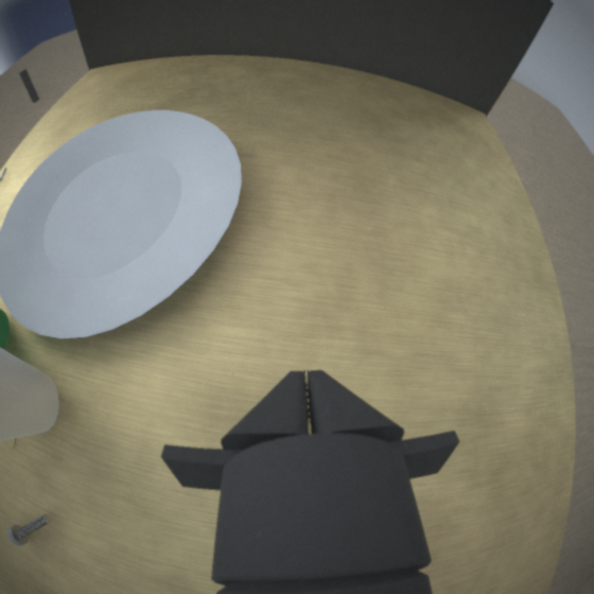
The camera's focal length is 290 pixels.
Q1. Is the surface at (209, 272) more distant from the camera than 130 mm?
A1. yes

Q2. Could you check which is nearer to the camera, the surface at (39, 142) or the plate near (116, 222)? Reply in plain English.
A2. The plate near (116, 222) is closer to the camera.

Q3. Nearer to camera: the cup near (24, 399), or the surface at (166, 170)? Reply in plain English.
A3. The cup near (24, 399) sits closer.

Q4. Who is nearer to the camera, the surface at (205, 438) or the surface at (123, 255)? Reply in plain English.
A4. I'd say the surface at (205, 438).

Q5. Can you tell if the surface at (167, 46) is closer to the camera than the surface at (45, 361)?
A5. no

